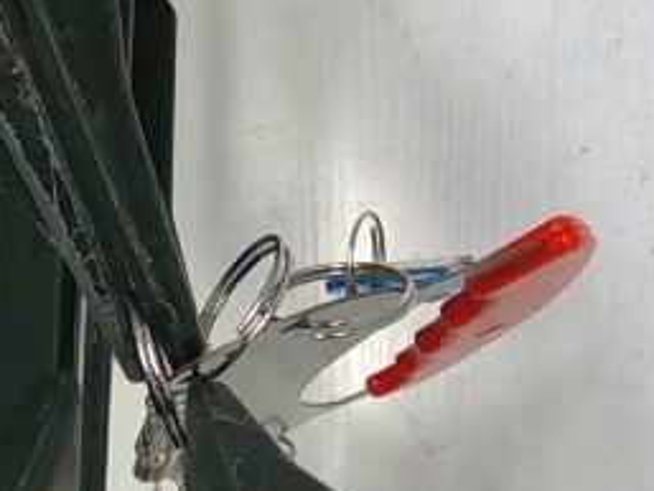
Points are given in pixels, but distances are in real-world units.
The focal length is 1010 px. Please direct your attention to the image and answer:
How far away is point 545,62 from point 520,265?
0.19m

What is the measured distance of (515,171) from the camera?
1.163 ft

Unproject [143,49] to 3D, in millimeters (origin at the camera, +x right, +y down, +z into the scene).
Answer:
(-33, -35, 177)

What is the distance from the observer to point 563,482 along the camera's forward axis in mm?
335

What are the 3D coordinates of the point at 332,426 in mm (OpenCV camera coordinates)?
(1, 64, 360)

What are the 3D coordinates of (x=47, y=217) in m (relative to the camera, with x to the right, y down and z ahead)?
(-0.039, -0.004, 0.136)

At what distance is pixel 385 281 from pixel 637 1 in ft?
0.71

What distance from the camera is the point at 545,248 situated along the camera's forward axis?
0.17 metres

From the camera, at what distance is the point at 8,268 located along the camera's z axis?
16.18 inches

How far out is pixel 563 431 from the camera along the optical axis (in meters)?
0.34

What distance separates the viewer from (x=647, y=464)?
329 mm

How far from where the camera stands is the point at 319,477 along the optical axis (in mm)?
359

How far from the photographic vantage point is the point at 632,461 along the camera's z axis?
33.0 centimetres

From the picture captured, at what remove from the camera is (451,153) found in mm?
361
